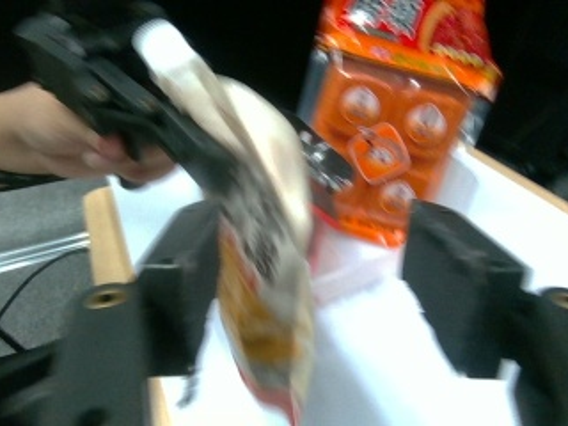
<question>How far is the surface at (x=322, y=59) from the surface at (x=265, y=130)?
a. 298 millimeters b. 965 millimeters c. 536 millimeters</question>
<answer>a</answer>
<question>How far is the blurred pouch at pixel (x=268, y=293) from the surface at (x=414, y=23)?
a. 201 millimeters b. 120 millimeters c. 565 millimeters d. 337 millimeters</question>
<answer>d</answer>
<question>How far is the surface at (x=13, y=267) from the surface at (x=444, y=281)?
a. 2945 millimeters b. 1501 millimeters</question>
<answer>b</answer>
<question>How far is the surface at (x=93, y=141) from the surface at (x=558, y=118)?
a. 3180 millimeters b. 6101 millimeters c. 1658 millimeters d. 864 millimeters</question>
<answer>c</answer>
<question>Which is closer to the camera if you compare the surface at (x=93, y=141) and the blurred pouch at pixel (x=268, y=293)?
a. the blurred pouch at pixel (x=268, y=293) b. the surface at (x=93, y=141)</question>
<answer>a</answer>
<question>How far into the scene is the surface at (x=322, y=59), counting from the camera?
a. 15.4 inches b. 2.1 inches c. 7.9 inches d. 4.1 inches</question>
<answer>a</answer>
